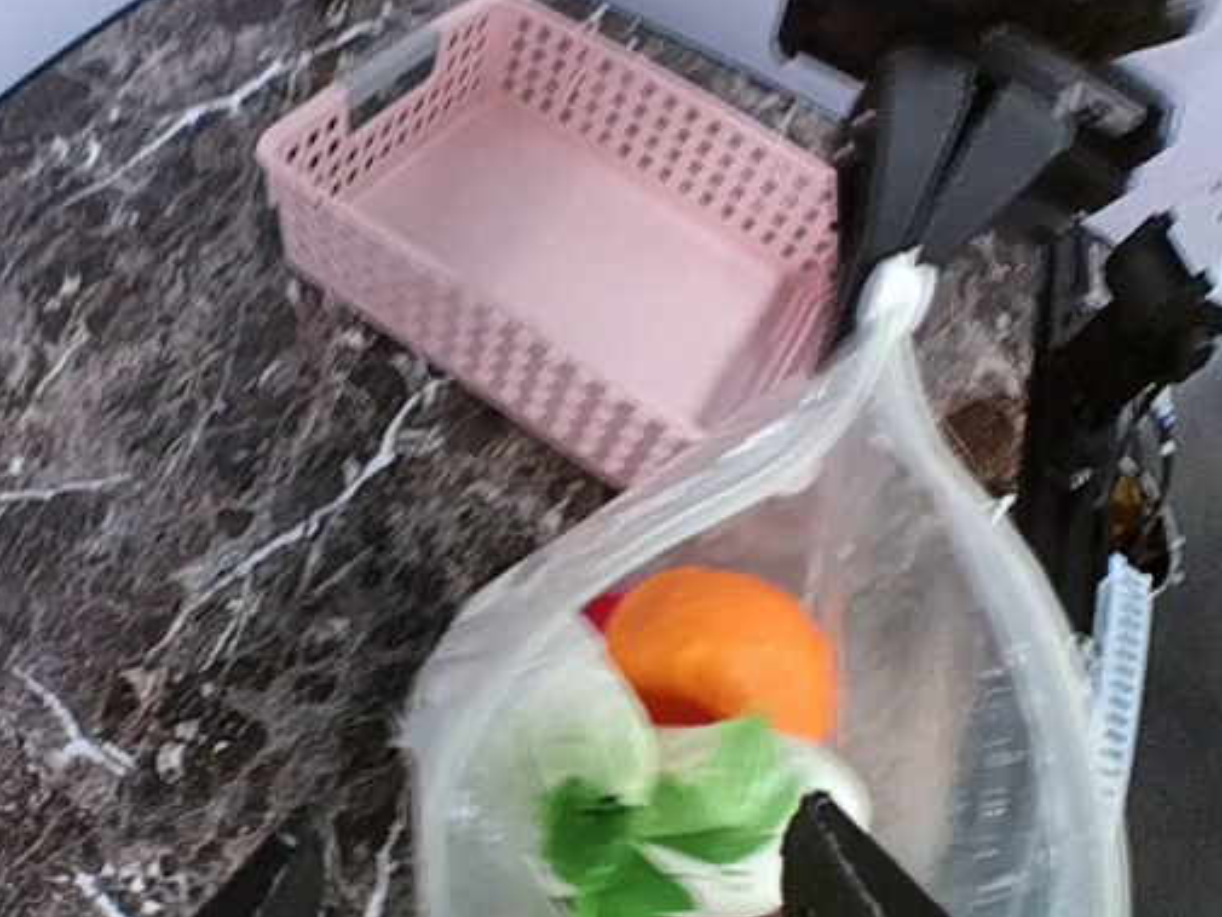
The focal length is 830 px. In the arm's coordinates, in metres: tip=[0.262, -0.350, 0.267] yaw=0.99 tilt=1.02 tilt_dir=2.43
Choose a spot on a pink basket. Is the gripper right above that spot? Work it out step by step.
Pink basket: pixel (526, 199)
Where the gripper would land: (435, 873)
Offset right in the image ≈ 0.032 m
Offset up in the image ≈ 0.365 m
Image right, in the arm's axes = (cos(yaw), sin(yaw)) = (cos(0.99), sin(0.99)) = (0.549, 0.836)
Image up, in the arm's axes = (-sin(yaw), cos(yaw)) = (-0.836, 0.549)
Move = offset right × image right + offset up × image up = 0.032 × (0.549, 0.836) + 0.365 × (-0.836, 0.549) = (-0.288, 0.227) m
New position = tip + move = (0.262, -0.350) + (-0.288, 0.227) = (-0.026, -0.123) m
Distance to move = √((-0.288)² + 0.227²) = 0.367 m
Lined up (within 0.02 m)? 0.367 ≥ 0.02, so no
